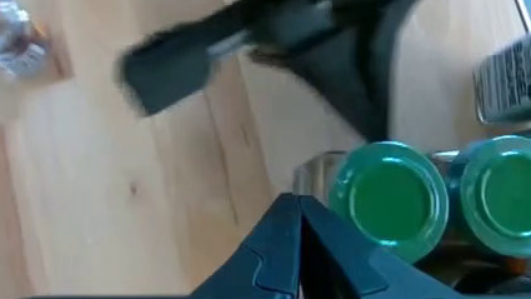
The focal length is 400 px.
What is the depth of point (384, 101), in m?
0.187
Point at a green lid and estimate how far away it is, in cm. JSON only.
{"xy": [386, 195], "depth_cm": 14.4}
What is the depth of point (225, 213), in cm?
28.7
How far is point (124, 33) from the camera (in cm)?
30.2
